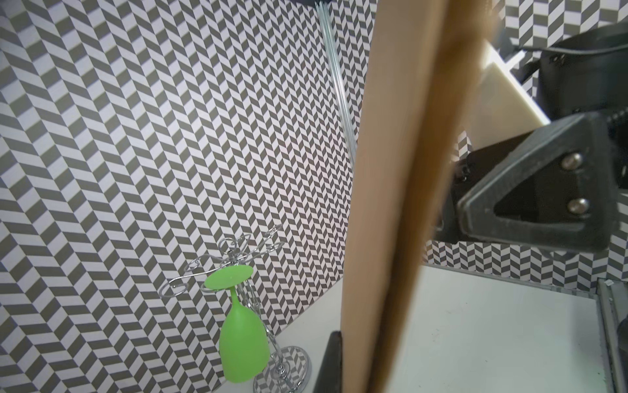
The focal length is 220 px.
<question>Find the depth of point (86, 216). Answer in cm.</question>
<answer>45.5 centimetres</answer>
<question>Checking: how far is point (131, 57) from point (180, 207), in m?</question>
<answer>0.322 metres</answer>
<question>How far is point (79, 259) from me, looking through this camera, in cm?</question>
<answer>44.9 centimetres</answer>
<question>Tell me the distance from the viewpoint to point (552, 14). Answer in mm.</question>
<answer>440 millimetres</answer>
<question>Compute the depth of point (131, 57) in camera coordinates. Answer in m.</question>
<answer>0.482 metres</answer>
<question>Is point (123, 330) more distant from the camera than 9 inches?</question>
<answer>Yep</answer>
